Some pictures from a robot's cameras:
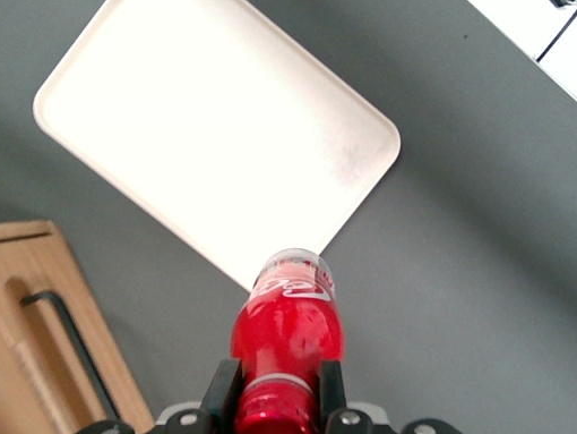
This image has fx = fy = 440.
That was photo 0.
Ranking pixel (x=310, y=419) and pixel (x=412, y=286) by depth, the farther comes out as pixel (x=412, y=286).
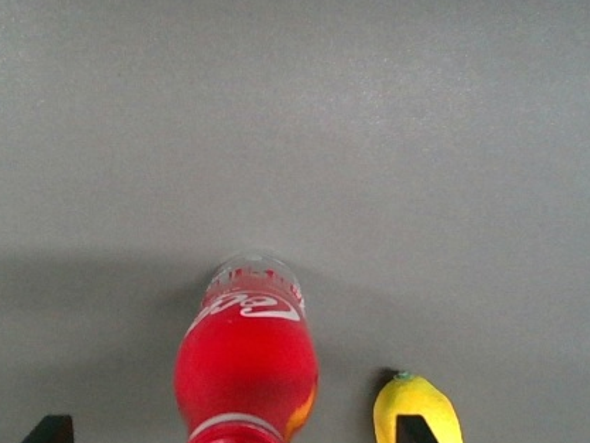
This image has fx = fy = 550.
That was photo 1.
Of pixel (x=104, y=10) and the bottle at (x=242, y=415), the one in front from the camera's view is the bottle at (x=242, y=415).
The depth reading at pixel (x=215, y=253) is 0.295 metres.
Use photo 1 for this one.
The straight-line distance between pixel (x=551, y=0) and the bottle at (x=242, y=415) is 0.270 metres.
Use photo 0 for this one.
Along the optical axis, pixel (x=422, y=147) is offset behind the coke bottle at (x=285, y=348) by 0.389 metres.
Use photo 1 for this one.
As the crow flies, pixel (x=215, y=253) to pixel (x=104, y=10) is 0.139 metres.
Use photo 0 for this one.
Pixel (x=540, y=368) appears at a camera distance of 0.551 metres.
